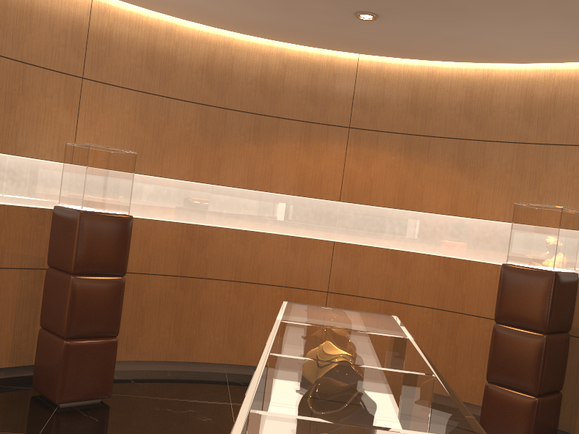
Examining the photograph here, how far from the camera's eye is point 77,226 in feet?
16.0

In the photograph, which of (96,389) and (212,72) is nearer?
(96,389)

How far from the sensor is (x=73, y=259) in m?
4.89

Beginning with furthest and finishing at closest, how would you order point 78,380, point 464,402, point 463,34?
point 464,402 → point 463,34 → point 78,380

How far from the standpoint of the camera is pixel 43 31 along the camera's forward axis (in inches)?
213

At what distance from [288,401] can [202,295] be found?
4.83 m

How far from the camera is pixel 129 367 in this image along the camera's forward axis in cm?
619

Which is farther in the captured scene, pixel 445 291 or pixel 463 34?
pixel 445 291

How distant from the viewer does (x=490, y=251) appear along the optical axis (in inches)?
239

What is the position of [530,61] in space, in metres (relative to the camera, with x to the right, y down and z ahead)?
(2.16, -1.40, 5.81)

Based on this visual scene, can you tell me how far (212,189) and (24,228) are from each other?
5.70 ft

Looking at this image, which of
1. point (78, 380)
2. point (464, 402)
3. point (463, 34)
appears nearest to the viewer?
point (78, 380)

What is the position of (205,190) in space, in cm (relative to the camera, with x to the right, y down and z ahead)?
(-81, -25, 633)

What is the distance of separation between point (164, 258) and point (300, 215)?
4.56 feet

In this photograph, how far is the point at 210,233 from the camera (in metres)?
6.37

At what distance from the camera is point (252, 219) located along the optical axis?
647cm

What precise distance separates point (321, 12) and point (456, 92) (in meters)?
1.75

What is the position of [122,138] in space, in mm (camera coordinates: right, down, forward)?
(-1507, -710, 5943)

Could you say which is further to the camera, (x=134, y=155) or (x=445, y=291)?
(x=445, y=291)

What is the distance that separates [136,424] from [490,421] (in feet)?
9.05

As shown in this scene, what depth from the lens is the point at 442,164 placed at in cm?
630

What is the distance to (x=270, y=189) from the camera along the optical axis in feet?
21.3

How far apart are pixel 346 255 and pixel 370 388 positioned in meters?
4.67
